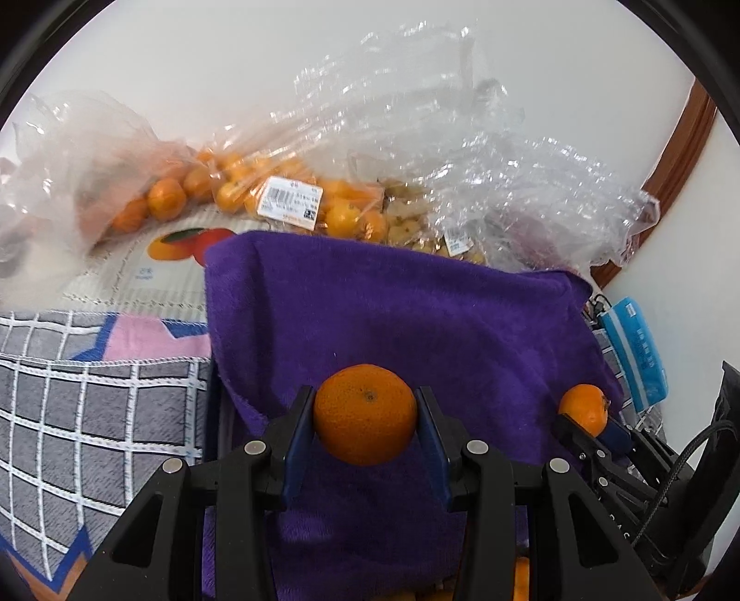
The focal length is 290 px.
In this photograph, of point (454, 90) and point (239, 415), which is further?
point (454, 90)

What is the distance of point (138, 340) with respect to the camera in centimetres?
13.9

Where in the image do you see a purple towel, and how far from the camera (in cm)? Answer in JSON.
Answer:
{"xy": [393, 315], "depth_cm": 20.8}

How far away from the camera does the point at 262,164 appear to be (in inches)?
8.41

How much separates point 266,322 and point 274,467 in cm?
11.0

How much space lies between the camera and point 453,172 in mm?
235

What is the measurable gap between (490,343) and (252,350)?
0.595 ft

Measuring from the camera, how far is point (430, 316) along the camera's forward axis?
21.8cm

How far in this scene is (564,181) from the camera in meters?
0.19

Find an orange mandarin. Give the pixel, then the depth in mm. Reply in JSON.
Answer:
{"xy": [366, 413], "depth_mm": 95}

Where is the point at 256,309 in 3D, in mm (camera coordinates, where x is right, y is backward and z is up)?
(-62, -156, 6)

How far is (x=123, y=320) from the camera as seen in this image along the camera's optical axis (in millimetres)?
141

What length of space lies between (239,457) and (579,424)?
19.0 centimetres

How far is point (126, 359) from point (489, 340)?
0.878 ft

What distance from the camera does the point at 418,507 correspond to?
0.13 metres

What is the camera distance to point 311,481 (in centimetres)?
12.6

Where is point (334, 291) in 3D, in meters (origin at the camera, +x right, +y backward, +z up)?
(-0.021, -0.194, 0.020)

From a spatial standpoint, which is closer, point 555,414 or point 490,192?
point 555,414

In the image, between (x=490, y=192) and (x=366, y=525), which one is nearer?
(x=366, y=525)

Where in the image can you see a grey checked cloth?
[83,416]
